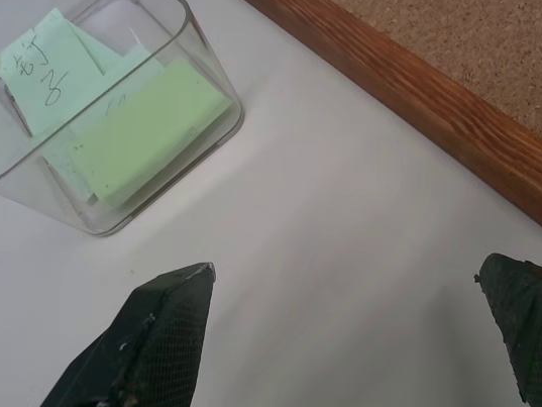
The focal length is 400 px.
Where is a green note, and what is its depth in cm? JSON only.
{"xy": [47, 68], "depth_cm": 21.6}
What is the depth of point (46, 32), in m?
0.222
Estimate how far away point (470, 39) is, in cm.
16.2
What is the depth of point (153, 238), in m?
0.173
